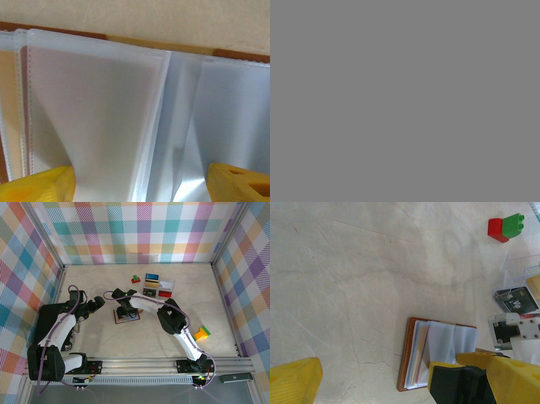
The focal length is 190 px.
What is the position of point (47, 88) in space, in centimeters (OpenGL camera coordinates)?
(-4.1, 0.6, -8.8)

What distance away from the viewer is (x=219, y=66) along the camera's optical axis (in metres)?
0.079

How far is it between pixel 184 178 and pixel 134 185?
0.025 m

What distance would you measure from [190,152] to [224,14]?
61 millimetres

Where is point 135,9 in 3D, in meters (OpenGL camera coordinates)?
(0.000, 0.037, -0.078)

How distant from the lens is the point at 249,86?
0.261 feet

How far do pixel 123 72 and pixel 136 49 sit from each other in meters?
0.011

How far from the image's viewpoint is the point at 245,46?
7.8cm

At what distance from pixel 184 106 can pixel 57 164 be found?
0.070 meters

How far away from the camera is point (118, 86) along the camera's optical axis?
83 millimetres

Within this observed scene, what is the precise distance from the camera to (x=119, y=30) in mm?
81

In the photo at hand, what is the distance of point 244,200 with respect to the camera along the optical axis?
0.062 metres

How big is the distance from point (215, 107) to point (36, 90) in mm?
82

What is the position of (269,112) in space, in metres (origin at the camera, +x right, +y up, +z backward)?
(0.059, -0.005, -0.082)

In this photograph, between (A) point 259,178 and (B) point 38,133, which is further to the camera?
(B) point 38,133

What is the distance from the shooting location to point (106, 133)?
89mm

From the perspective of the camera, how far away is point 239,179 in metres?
0.070

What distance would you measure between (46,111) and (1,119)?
0.085 ft

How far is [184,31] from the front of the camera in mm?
78
